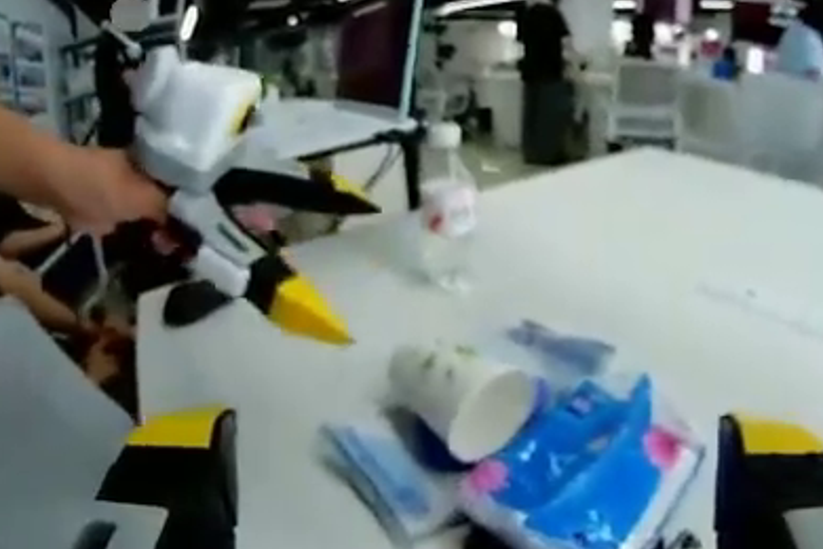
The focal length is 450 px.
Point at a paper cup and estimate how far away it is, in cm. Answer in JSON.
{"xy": [471, 398], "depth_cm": 24.3}
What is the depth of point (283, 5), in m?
4.591
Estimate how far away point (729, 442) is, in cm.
8.2
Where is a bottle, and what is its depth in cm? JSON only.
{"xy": [446, 222], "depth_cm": 47.6}
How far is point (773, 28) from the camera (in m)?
2.476
